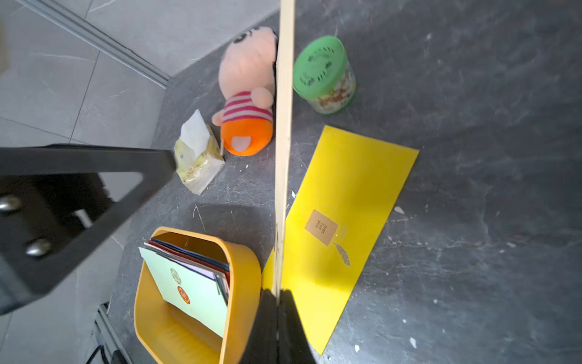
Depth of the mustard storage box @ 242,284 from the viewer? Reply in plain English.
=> From the lens, the mustard storage box @ 242,284 is about 0.233 m away.
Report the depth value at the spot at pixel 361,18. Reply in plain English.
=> From where the picture was taken, the spot at pixel 361,18 is about 0.278 m away.
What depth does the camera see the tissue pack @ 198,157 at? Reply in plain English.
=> The camera sees the tissue pack @ 198,157 at a depth of 0.360 m.
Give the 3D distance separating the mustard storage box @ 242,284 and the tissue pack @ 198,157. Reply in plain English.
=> The real-world distance between the mustard storage box @ 242,284 and the tissue pack @ 198,157 is approximately 0.220 m.
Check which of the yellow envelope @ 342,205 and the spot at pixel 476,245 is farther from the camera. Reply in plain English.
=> Between the yellow envelope @ 342,205 and the spot at pixel 476,245, the greater distance from the camera belongs to the yellow envelope @ 342,205.
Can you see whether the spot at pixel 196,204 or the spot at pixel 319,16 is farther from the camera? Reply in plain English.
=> Between the spot at pixel 196,204 and the spot at pixel 319,16, the more distant from the lens is the spot at pixel 196,204.
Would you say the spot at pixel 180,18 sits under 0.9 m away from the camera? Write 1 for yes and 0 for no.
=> 1
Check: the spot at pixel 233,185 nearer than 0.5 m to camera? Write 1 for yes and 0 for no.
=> 1
